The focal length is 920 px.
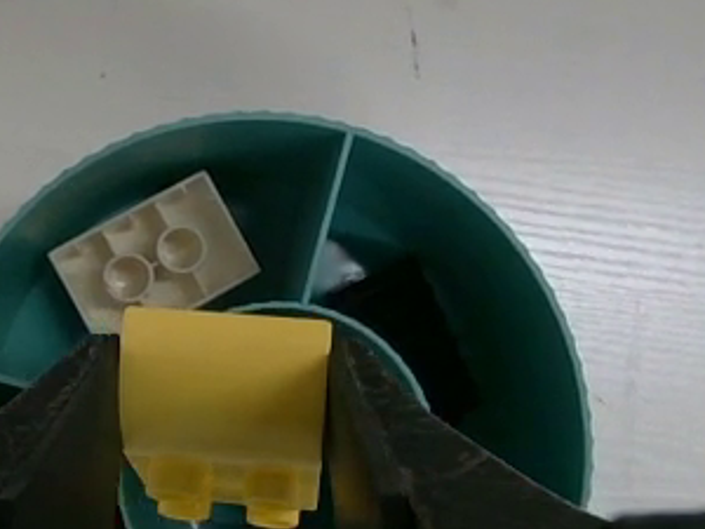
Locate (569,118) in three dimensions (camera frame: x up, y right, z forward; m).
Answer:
(0.050, 0.074, 0.325)

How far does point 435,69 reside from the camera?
1.037ft

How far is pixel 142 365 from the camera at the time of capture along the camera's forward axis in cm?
13.9

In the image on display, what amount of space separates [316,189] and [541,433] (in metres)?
0.082

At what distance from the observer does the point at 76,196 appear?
21.6 centimetres

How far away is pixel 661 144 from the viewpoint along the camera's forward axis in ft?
1.084

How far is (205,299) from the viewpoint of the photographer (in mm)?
245

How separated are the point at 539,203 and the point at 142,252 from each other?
0.464 ft

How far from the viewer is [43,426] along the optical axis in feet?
0.326

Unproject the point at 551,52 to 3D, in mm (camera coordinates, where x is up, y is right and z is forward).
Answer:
(73, 68, 326)

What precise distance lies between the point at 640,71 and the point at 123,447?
0.830 feet

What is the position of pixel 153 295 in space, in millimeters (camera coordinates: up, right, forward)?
(-8, -54, 246)

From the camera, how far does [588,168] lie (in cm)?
32.4

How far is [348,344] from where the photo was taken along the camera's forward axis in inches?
5.39

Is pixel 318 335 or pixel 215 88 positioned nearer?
pixel 318 335

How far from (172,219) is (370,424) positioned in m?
0.156

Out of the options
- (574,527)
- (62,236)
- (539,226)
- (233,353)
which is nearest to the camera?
(574,527)

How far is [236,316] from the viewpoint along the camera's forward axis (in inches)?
5.58

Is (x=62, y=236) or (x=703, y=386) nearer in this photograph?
(x=62, y=236)

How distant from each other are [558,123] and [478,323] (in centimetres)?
9.7

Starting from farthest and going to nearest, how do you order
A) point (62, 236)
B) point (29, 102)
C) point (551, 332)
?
point (29, 102), point (62, 236), point (551, 332)

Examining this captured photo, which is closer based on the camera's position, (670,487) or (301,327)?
(301,327)

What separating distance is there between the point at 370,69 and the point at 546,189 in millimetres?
72
